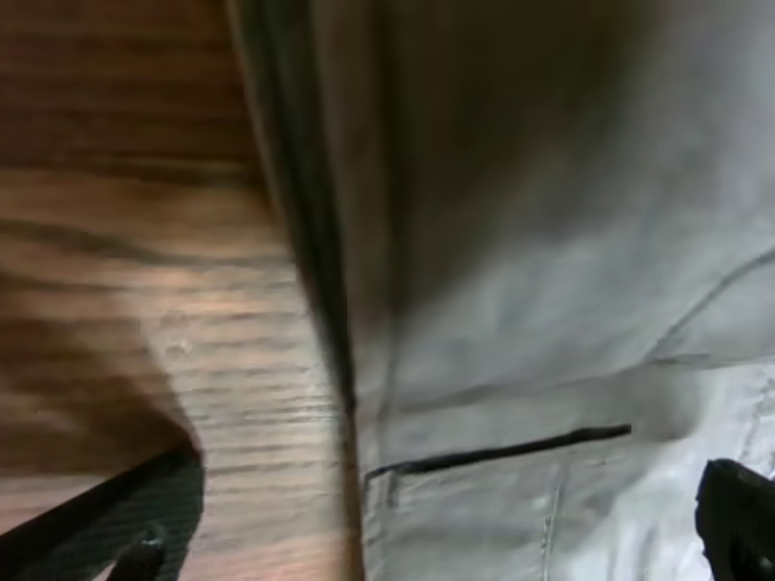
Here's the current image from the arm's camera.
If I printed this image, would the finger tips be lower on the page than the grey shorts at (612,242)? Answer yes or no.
yes

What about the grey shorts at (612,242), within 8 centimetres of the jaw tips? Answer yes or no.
yes

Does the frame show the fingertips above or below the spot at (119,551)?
above

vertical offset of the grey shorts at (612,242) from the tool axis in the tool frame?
up by 3.6 centimetres

